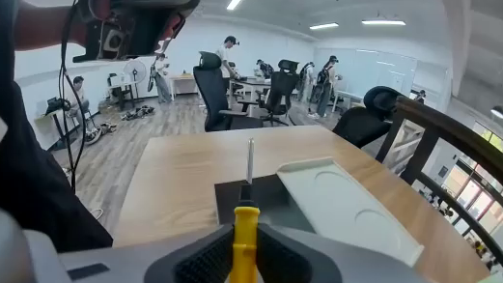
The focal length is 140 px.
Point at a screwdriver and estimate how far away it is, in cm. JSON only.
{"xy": [243, 273], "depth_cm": 8.8}
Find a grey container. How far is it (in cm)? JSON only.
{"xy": [257, 191], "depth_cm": 27.8}
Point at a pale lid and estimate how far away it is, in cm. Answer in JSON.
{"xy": [349, 211], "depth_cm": 18.7}
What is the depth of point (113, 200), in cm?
107.1
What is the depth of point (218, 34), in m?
4.181
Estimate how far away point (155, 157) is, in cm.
39.7
